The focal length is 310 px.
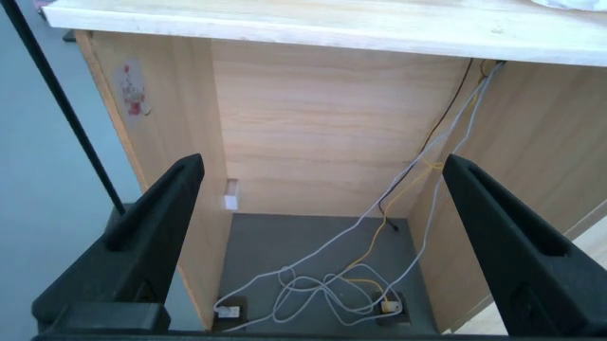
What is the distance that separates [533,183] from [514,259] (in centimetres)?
76.8

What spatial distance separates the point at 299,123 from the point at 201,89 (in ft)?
1.088

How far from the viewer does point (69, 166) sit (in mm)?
1416

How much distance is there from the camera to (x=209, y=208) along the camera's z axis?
0.894 metres

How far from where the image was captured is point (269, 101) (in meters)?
0.935

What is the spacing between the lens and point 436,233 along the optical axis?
3.620 feet

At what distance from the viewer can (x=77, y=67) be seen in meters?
1.803

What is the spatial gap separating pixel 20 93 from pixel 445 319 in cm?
220.0

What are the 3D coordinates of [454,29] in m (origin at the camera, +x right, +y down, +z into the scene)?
(0.157, -0.153, 0.335)

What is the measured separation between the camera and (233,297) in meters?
1.087

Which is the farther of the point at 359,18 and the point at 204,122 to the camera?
the point at 204,122

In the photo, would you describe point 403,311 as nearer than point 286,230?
Yes

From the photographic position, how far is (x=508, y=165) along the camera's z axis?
790 millimetres

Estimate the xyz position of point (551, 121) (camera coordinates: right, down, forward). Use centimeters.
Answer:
(52.0, -11.4, 67.8)

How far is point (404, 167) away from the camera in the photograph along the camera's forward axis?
1136mm

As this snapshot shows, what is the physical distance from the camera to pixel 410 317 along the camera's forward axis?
1.097m

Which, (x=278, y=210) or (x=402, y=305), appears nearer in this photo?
(x=402, y=305)

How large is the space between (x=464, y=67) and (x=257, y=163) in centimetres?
69.2

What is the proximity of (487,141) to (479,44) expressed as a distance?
0.635 metres

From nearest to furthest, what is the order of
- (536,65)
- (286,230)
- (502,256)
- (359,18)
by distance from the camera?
(502,256), (359,18), (536,65), (286,230)

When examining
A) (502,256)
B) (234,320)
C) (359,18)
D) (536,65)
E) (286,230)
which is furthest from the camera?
(286,230)

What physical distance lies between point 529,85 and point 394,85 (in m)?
0.318

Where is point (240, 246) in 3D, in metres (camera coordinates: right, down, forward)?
(-0.244, 0.270, 1.202)
